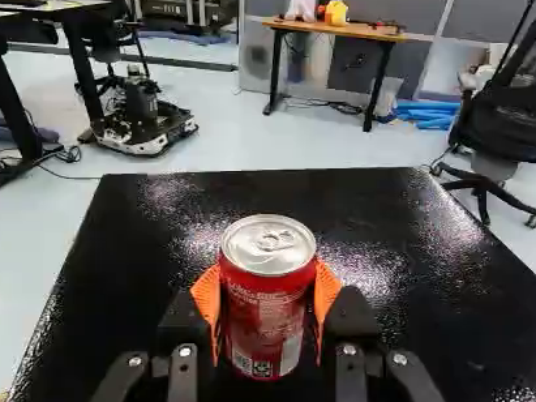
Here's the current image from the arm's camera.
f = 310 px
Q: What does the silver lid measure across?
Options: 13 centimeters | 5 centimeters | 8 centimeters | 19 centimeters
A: 5 centimeters
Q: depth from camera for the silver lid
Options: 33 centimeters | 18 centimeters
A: 18 centimeters
